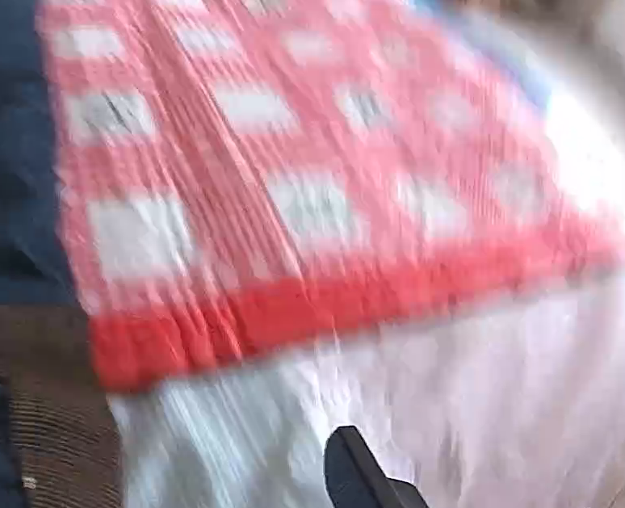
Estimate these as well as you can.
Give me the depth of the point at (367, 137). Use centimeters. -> 28.6
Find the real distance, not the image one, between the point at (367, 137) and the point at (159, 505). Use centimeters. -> 22.6
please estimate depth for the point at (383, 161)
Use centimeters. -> 27.5
